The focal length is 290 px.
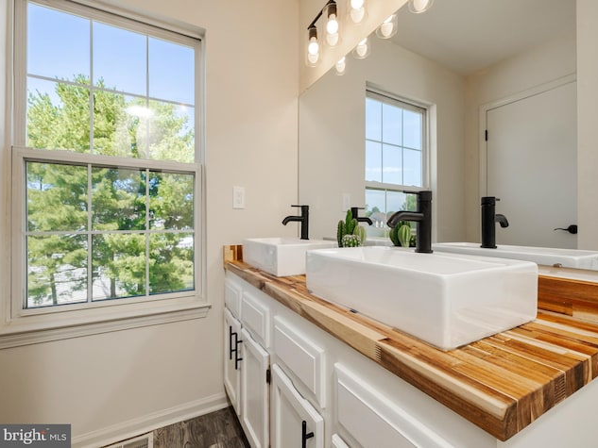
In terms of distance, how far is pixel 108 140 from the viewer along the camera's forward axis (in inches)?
59.2

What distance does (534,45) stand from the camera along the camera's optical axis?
31.3 inches

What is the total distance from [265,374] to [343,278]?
52 centimetres

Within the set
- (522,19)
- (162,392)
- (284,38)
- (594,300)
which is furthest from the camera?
(284,38)

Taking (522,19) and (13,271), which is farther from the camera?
(13,271)

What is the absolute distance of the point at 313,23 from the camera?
1.60 meters

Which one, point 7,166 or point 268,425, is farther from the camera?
point 7,166

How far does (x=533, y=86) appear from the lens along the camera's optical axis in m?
0.81

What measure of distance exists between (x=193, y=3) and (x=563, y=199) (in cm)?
191

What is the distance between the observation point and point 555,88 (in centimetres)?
77

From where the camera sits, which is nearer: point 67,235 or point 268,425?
point 268,425

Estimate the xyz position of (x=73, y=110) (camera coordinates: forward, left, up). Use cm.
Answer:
(144, 111, 56)

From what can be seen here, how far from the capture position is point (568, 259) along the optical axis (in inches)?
29.3

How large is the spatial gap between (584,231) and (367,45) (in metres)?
1.14

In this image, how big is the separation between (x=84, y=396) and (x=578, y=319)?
192 cm

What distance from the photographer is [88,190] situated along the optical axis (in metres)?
1.44

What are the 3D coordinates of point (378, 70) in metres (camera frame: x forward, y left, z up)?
(1.30, -0.36, 0.69)

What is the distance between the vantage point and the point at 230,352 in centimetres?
154

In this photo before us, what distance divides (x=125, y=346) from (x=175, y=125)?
1.21m

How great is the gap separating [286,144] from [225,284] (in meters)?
0.95

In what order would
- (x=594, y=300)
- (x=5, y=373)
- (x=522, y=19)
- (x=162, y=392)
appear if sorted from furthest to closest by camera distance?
1. (x=162, y=392)
2. (x=5, y=373)
3. (x=522, y=19)
4. (x=594, y=300)

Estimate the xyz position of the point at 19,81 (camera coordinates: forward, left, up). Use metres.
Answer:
(1.34, 1.28, 0.65)

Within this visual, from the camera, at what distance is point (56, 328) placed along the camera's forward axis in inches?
52.4
